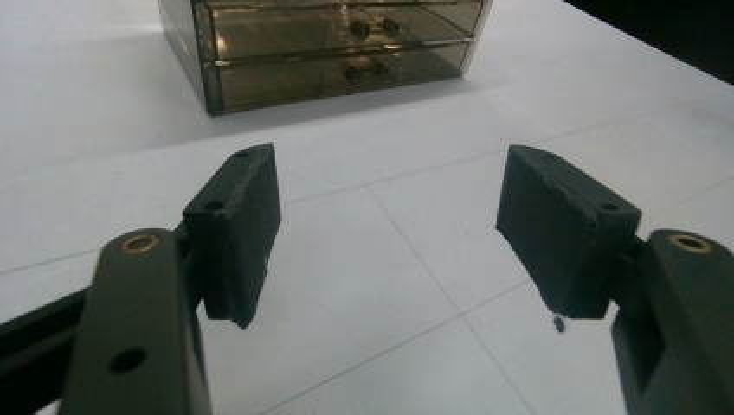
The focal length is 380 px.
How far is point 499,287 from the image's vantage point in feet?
0.622

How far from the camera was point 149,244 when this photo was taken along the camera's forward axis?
0.074 m

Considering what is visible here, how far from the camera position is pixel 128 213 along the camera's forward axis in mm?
179

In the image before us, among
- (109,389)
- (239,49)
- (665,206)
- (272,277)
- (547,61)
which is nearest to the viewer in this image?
(109,389)

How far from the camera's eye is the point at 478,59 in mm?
389

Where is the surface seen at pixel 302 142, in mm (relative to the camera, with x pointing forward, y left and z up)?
(240, 41, 42)

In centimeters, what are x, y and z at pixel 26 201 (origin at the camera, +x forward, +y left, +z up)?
(17.2, 15.7, 0.3)

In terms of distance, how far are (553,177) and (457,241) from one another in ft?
0.387

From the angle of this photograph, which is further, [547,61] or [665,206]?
[547,61]

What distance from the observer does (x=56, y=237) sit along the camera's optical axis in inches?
6.38

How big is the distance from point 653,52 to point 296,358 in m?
0.629

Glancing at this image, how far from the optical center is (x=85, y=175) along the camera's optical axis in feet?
0.621

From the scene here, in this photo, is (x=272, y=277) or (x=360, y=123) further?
(x=360, y=123)

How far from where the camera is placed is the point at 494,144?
0.281 m

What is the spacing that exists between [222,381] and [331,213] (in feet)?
0.316

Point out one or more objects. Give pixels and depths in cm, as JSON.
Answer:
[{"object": "drawer box", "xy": [334, 52], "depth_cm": 25.9}]

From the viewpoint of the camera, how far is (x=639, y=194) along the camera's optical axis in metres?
0.270

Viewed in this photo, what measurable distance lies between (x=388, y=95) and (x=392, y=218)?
134 mm
